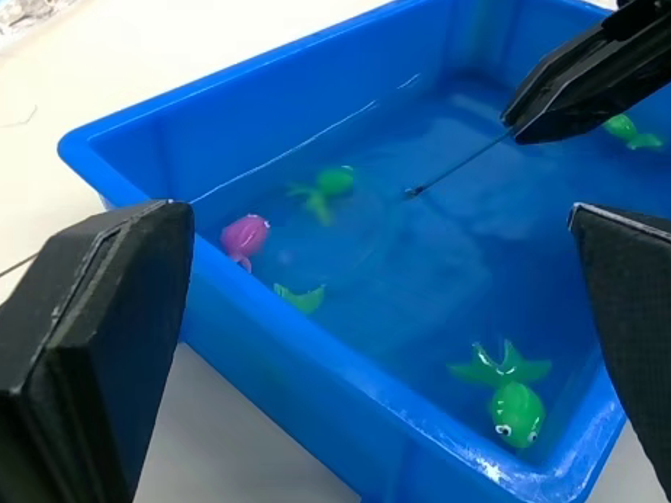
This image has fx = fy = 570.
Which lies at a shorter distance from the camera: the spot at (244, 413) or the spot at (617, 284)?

That's the spot at (617, 284).

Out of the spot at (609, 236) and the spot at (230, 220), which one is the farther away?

Probably the spot at (230, 220).

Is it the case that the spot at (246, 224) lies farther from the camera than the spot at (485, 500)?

Yes

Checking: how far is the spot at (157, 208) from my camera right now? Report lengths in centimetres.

Looks like 8 centimeters.

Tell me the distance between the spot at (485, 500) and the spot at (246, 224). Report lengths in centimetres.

roughly 16 centimeters

